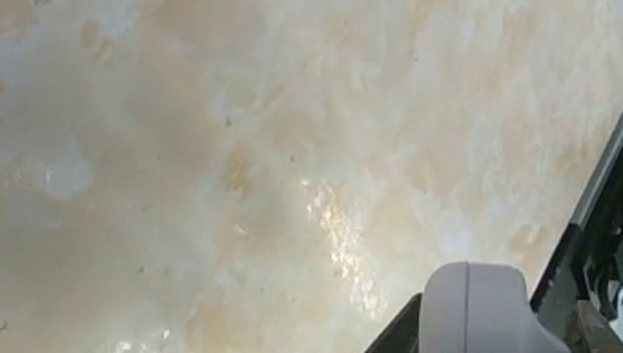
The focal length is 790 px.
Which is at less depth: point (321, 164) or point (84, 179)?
Point (84, 179)

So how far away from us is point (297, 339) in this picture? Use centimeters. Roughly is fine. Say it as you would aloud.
Twenty-seven centimetres

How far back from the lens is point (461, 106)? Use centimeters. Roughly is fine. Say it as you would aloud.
Thirty-four centimetres

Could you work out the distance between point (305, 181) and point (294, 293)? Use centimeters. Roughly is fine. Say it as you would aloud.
Four centimetres

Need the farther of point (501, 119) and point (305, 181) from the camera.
Point (501, 119)

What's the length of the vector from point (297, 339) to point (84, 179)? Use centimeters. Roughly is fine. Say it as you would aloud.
Ten centimetres

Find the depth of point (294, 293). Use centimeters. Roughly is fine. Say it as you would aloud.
Twenty-seven centimetres

